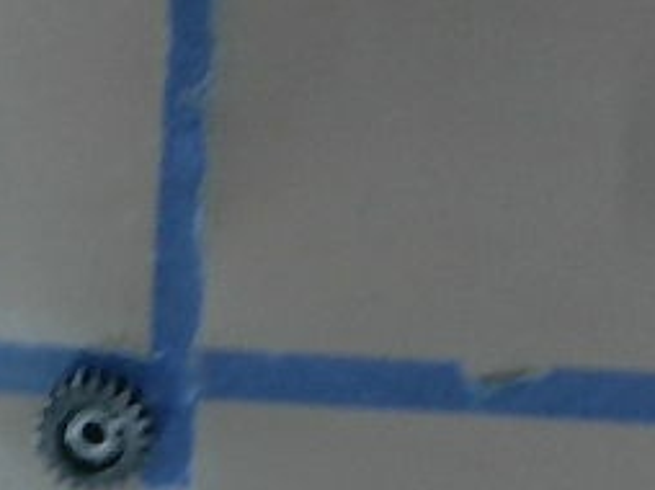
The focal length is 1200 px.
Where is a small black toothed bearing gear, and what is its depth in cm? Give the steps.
Position in the image: (96, 431)
Opposite edges: (69, 484), (122, 377)
Span in the image = √((122 - 69)² + (484 - 377)²) = 119 px
Physical span ≈ 2.4 cm
Distance = focal length · physical span / span in the image = 1200 · 2.4 / 119 = 24.2 cm
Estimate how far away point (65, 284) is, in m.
0.238
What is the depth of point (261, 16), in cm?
23.4
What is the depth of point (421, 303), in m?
0.234
